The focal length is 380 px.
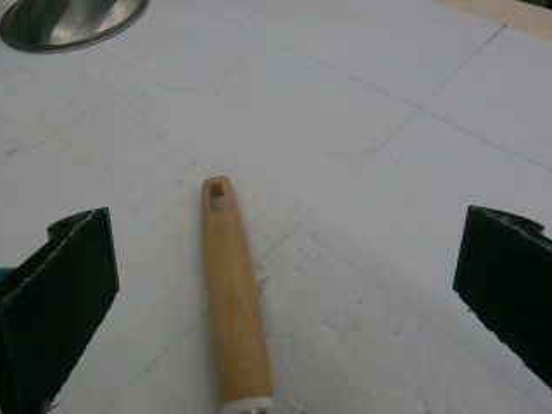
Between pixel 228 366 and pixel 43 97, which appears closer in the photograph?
pixel 228 366

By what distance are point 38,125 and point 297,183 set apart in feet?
0.626

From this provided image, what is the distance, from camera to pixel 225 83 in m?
0.272

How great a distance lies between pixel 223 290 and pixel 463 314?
0.345ft

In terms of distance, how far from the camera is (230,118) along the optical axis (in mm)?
250

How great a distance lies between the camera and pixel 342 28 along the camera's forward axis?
30.9 centimetres

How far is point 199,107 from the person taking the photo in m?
0.257

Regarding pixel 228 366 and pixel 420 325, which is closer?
pixel 228 366

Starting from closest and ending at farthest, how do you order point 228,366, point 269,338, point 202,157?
point 228,366
point 269,338
point 202,157

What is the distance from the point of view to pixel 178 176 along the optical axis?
8.67 inches

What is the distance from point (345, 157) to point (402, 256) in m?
0.069

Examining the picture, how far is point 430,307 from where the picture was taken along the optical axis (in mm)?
172

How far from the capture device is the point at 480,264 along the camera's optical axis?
0.088m

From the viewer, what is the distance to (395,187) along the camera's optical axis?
0.213 m

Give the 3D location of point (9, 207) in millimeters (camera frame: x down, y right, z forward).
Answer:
(1, -159, 210)

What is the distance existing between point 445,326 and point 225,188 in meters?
0.123

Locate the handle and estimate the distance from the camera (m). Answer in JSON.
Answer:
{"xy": [233, 285], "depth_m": 0.163}

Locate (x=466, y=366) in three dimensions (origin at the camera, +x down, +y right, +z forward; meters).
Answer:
(0.064, 0.076, 0.157)
